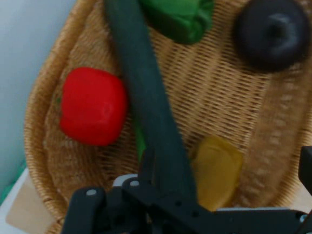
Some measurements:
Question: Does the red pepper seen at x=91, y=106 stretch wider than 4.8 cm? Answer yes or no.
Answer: yes

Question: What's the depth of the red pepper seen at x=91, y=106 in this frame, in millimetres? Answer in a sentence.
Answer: Measured from the camera, the red pepper seen at x=91, y=106 is 312 mm away.

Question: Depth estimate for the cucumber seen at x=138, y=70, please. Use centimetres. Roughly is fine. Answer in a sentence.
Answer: From the lens, the cucumber seen at x=138, y=70 is about 31 cm away.

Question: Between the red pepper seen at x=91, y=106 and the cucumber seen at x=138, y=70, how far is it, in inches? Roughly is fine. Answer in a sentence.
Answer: The estimated distance from the red pepper seen at x=91, y=106 to the cucumber seen at x=138, y=70 is 2 in.

